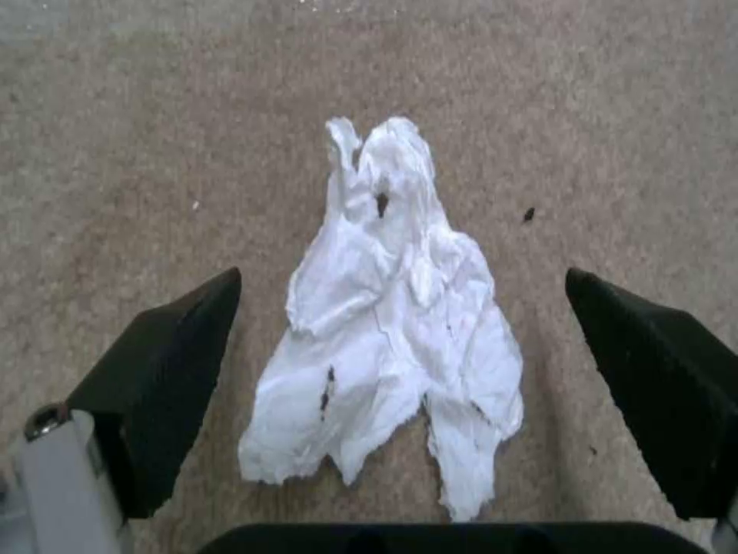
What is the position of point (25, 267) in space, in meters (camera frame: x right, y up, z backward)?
(-0.121, 0.001, -0.129)

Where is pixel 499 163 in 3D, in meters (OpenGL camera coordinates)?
(0.051, 0.033, -0.151)

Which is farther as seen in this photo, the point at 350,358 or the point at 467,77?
the point at 467,77

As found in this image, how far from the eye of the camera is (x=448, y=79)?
0.528ft

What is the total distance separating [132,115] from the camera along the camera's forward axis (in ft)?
0.48

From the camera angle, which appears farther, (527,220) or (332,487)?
(527,220)

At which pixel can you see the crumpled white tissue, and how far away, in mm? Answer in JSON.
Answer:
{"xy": [392, 323], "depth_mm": 118}

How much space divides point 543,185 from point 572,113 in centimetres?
3.2

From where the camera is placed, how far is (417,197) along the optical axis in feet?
0.41

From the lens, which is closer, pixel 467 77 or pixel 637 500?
pixel 637 500

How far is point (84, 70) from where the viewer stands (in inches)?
5.95

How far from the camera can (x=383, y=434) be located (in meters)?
0.11

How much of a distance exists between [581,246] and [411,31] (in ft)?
0.33

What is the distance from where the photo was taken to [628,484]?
0.12 metres

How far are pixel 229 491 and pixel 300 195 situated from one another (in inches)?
3.12

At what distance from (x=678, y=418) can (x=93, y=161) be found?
0.19 metres

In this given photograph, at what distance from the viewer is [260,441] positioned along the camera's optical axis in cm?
10.4

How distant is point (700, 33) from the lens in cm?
17.7
